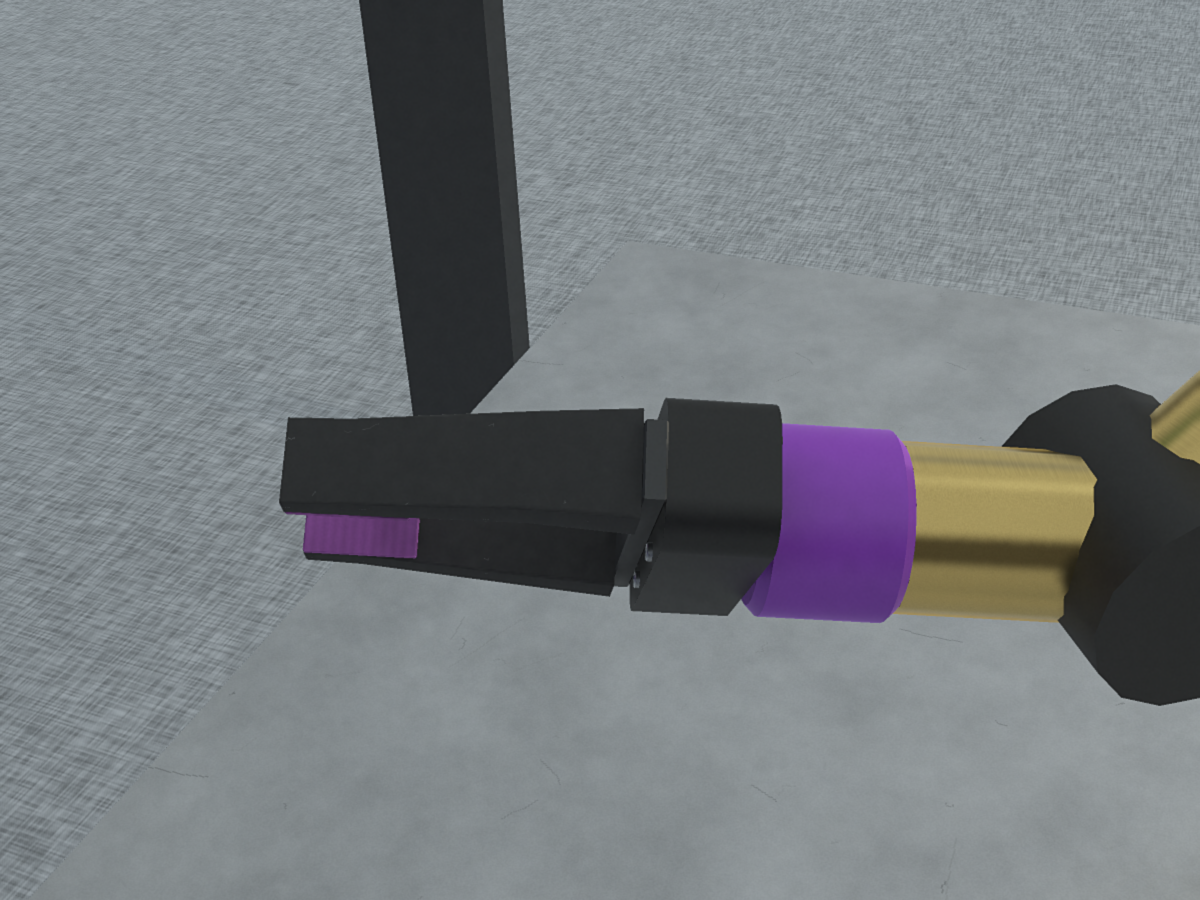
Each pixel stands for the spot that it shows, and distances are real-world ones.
The distance separating pixel (1134, 687) and pixel (637, 72) is roughly 302 centimetres.
Taking depth into account, pixel (898, 132) and pixel (193, 141) are 140 centimetres apart.
In the real scene, pixel (1152, 607) and pixel (1151, 734) are separated by 30 centimetres, point to point.
Given pixel (1134, 687) and pixel (566, 176), the farther one from the lens is pixel (566, 176).
The estimated depth of pixel (898, 132) from the camera is 296 centimetres.
